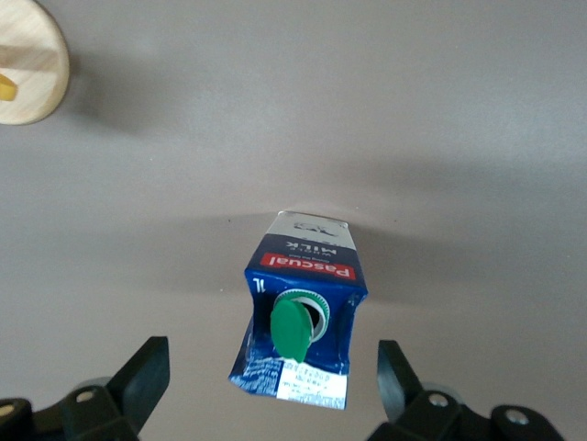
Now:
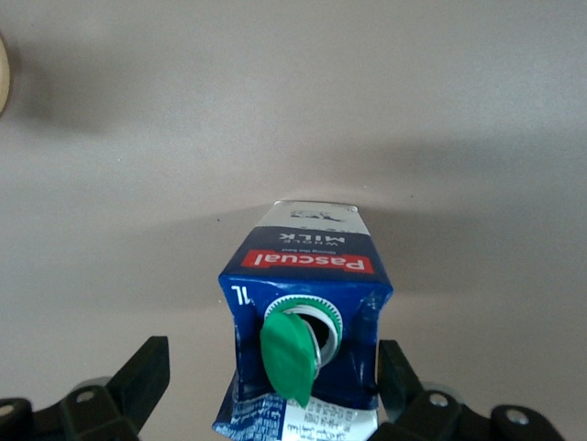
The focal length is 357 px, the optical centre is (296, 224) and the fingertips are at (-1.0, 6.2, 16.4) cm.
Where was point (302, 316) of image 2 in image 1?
[303, 304]
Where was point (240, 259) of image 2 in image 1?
[259, 259]
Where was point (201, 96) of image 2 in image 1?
[228, 114]
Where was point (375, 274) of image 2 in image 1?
[357, 280]
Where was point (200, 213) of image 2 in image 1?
[214, 213]
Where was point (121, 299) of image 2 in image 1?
[137, 277]
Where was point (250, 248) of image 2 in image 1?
[265, 251]
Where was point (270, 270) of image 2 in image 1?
[280, 270]
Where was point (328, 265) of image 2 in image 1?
[323, 270]
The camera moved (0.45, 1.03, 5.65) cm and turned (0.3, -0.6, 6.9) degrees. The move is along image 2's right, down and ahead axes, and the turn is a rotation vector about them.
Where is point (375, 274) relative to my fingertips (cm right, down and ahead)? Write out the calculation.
Match in image 1: (357, 280)
Lens distortion: small
With the camera's turn undone = (357, 280) rotated by (-0.3, 0.6, -6.9) degrees = (367, 274)
Shift in x = 367 - 375 = -8 px, too small to triangulate
Estimated depth ~ 14.8 cm
Right of the camera = (x - centre x) * depth / focal length = (375 - 296) * 14.8 / 357 = 3.3 cm
Down from the camera = (y - centre y) * depth / focal length = (274 - 224) * 14.8 / 357 = 2.1 cm
Offset = (right, down, depth) - fingertips = (3.3, 2.1, 14.8) - (-1.0, 6.2, 16.4) = (4.3, -4.1, -1.6) cm
Between the fingers? no
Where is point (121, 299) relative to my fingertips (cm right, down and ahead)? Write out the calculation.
Match in image 1: (137, 277)
Lens distortion: small
With the camera's turn undone = (137, 277) rotated by (-0.3, 0.6, -6.9) degrees = (149, 297)
Shift in x = 149 - 121 = 28 px
Pixels from centre = 149 - 296 = -147 px
Depth = (focal length * move right - pixels from centre * move ahead) / shift = (357 * 0.45 - (-147) * 5.65) / 28 = (160.65 - (-830.55)) / 28 = 991.2 / 28 = 35.4 cm
Right of the camera ~ -17.5 cm
Down from the camera ~ 7.5 cm
Offset = (right, down, depth) - fingertips = (-17.5, 7.5, 35.4) - (-1.0, 6.2, 16.4) = (-16.5, 1.3, 19.0) cm
Between the fingers? no
